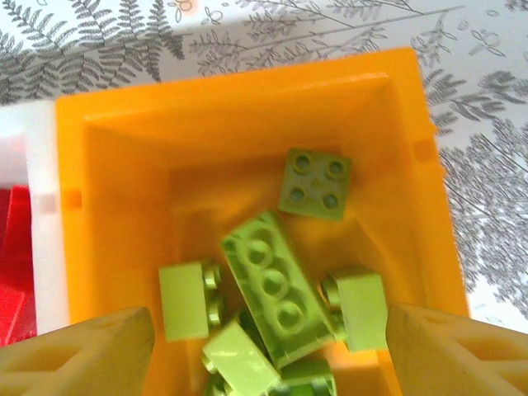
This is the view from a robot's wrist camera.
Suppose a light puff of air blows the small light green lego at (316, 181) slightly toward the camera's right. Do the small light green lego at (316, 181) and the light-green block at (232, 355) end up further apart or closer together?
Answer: Further apart.
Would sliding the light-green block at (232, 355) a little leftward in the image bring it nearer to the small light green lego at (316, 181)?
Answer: No.
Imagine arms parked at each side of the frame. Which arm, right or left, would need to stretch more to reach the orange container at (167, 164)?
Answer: Right.
